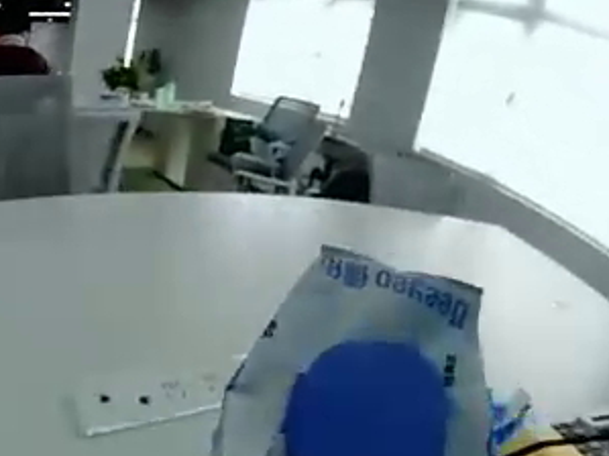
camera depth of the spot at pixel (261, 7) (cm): 378
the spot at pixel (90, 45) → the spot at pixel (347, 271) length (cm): 514
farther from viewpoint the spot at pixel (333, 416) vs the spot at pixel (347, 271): spot at pixel (347, 271)
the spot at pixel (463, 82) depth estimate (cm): 234
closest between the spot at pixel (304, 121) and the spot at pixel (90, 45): spot at pixel (304, 121)
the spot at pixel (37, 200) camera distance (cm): 67
